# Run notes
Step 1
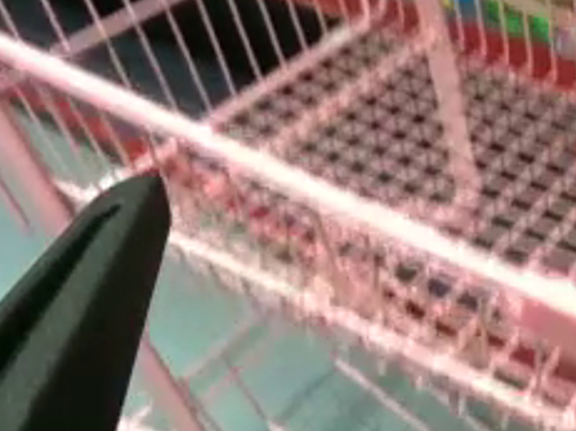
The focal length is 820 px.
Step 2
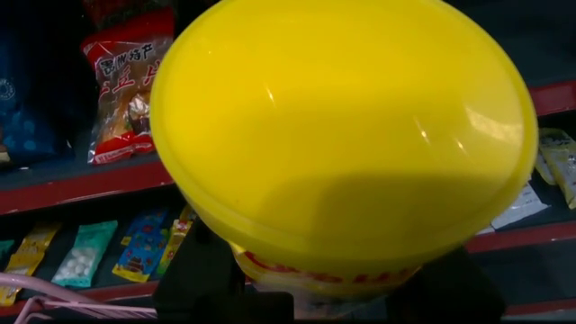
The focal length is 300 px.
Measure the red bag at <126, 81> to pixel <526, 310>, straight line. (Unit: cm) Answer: 128.8cm
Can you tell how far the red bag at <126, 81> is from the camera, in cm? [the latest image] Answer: 49.9cm
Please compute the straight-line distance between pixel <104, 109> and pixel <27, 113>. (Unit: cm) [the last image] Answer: 16.6cm
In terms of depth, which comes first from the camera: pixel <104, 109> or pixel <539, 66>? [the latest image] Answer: pixel <539, 66>
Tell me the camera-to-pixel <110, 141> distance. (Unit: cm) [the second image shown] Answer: 48.9cm
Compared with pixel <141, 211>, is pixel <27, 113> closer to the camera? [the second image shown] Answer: yes
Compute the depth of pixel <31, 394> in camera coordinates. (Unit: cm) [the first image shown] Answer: 9.3cm
